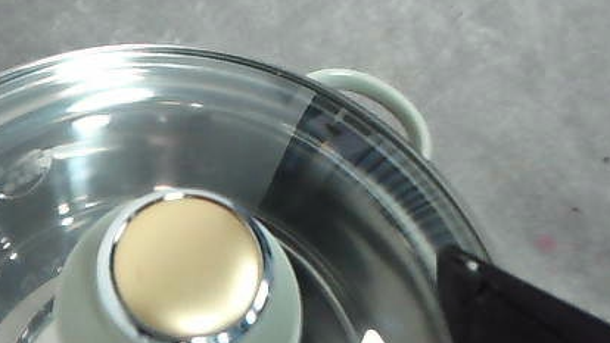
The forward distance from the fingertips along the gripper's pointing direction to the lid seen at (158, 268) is 4 cm.
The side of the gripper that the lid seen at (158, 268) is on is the left.
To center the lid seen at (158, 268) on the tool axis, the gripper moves 1 cm left and 2 cm down.
